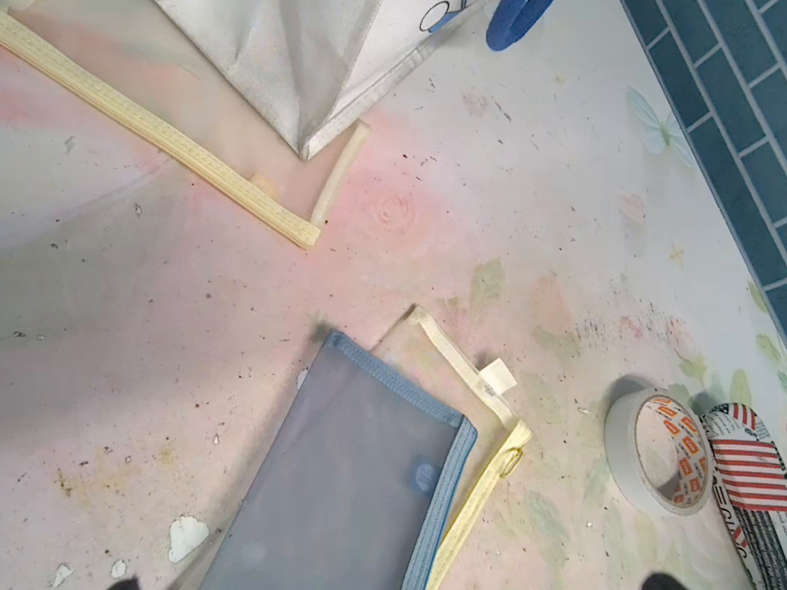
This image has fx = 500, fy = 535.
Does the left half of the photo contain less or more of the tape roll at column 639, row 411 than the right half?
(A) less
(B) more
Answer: (A)
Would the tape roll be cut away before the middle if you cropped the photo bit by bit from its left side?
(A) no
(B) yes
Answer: (A)
